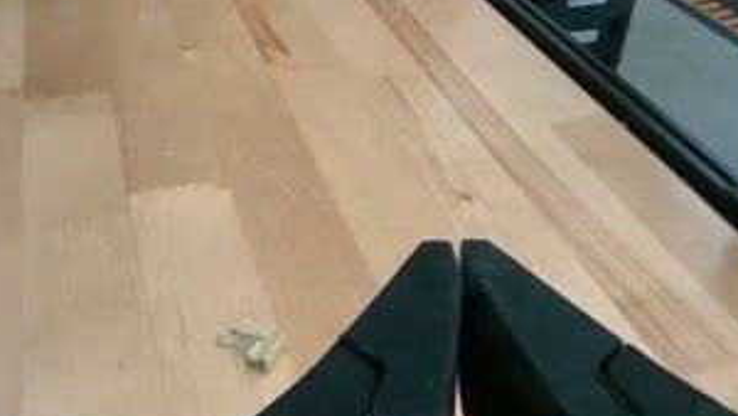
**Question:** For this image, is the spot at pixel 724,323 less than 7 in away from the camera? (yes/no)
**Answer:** no

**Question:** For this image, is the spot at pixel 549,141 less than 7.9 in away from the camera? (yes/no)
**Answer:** no

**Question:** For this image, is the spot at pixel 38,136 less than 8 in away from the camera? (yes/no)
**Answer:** no

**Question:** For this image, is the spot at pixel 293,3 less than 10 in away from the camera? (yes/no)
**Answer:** no

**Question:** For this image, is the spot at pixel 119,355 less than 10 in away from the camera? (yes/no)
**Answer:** no

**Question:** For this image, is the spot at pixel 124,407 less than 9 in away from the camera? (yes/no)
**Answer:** no

